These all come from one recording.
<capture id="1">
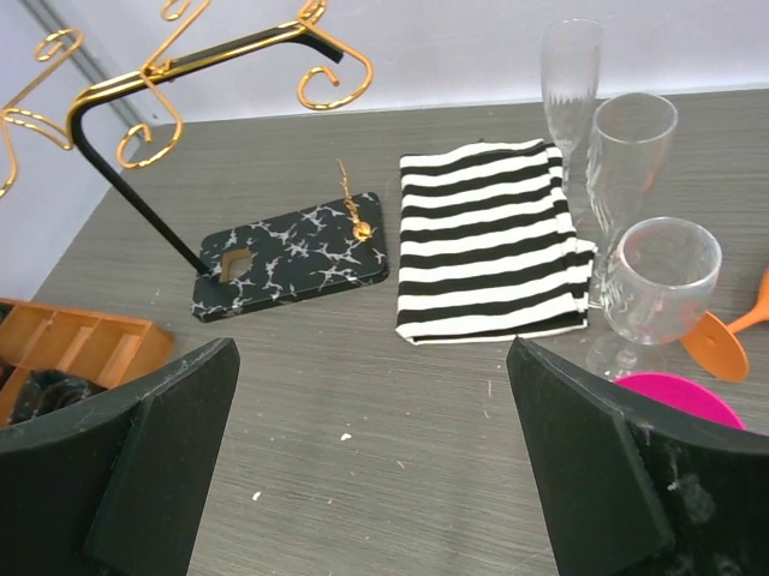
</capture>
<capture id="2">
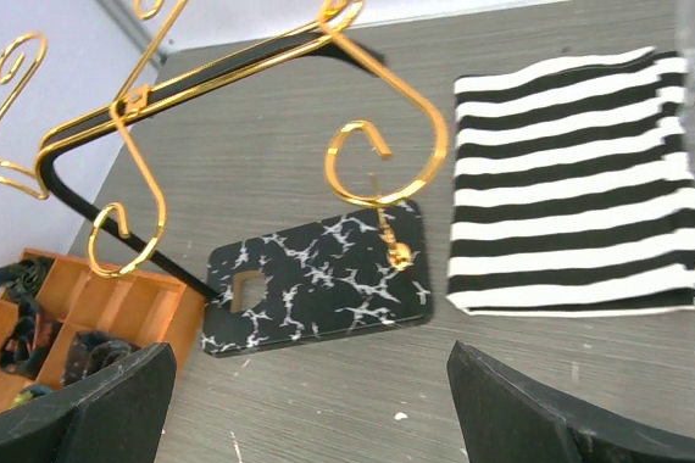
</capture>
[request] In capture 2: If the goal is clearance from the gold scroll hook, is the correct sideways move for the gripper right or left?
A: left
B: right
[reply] B
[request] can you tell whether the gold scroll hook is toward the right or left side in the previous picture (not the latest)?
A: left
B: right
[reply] A
